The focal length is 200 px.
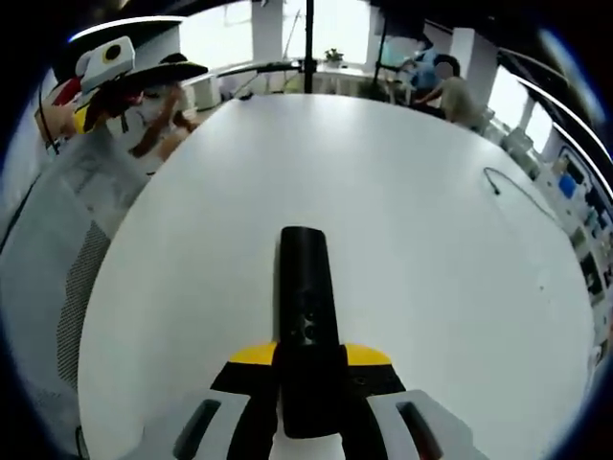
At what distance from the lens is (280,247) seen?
17.3 cm

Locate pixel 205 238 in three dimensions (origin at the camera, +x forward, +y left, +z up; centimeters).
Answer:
(17.7, 9.8, 0.8)

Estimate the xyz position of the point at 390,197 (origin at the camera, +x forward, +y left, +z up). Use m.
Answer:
(0.218, -0.096, 0.056)

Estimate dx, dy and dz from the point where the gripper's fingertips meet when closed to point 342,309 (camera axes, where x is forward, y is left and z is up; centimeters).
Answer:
(1.5, -1.4, 0.9)

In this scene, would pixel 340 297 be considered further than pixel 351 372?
Yes

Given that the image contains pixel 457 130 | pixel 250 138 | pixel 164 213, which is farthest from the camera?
pixel 457 130

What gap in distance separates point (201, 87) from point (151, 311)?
13.598 ft

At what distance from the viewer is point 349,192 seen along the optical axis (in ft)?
0.719

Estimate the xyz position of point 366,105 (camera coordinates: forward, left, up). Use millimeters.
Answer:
(475, -172, 414)

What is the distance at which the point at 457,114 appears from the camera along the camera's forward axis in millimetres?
1117

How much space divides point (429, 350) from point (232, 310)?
15.5 cm

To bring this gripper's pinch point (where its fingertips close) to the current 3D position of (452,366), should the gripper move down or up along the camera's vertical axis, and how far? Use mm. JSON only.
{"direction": "down", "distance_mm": 41}

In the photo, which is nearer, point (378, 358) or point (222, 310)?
point (378, 358)

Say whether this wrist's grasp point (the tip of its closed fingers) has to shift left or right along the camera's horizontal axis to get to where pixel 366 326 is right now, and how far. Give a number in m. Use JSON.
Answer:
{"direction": "right", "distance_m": 0.031}

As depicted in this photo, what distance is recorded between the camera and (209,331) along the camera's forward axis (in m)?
0.128

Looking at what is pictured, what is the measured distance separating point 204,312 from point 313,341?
0.290 feet

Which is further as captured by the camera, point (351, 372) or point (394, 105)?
point (394, 105)

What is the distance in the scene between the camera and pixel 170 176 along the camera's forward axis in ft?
0.791

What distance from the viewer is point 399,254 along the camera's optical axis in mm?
172

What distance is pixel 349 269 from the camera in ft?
0.531

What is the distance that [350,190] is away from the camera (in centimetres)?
22.2

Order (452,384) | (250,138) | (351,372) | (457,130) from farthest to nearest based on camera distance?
(457,130)
(250,138)
(452,384)
(351,372)

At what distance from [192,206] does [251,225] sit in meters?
0.085

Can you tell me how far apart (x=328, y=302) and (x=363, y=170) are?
0.196 m

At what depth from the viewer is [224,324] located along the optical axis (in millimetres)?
132

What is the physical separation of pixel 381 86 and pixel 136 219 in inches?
84.99

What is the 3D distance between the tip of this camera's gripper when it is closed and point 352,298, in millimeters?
34
